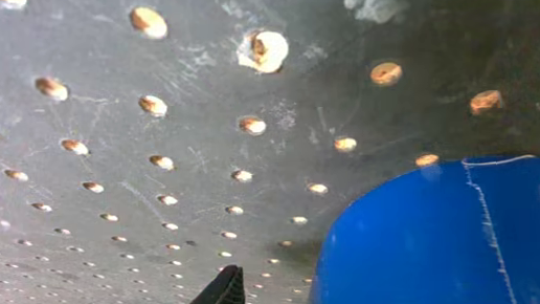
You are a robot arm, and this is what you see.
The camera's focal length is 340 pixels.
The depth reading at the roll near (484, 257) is 2.1 inches.
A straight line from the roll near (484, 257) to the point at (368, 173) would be 1.3 inches long.
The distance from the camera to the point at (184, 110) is 3.0 inches.
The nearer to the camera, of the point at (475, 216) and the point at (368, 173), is the point at (475, 216).
